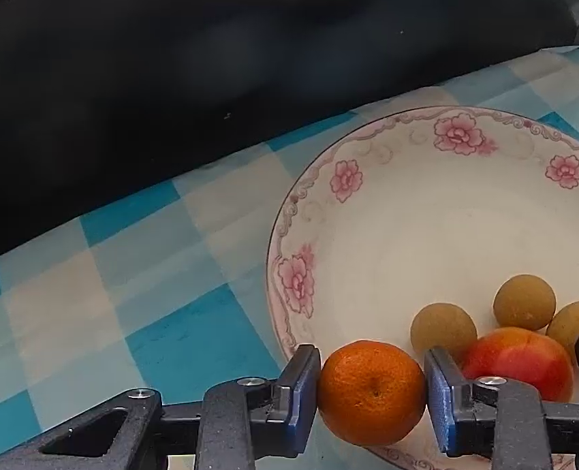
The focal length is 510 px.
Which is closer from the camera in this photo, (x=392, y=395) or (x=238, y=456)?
(x=238, y=456)

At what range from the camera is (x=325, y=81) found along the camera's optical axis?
252 mm

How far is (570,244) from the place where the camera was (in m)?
0.20

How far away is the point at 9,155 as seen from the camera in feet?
0.68

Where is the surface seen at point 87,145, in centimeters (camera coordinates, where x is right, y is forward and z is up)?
(-9.5, 22.3, 4.1)

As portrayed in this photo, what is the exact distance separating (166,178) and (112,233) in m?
0.04

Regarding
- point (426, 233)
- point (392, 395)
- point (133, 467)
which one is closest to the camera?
point (133, 467)

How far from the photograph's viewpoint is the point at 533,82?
27.6cm

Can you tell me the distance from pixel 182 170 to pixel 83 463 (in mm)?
198

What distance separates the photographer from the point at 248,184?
24.9 cm

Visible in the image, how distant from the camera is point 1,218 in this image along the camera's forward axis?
0.23m

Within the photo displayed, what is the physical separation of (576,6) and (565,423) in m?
0.29

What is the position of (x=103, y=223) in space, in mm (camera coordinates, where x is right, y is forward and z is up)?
(-93, 242, 6)

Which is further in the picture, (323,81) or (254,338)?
(323,81)

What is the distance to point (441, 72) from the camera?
0.28 m

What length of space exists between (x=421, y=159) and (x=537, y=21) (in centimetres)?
13.8

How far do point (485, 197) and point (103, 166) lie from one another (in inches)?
7.17

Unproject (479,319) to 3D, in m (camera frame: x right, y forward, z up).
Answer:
(0.077, 0.195, -0.035)

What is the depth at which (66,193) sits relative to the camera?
235 mm

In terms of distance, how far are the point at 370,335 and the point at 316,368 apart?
0.07 meters

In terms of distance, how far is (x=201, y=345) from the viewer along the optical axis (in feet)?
0.67

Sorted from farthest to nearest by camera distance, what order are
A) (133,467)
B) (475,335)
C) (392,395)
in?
(475,335) → (392,395) → (133,467)
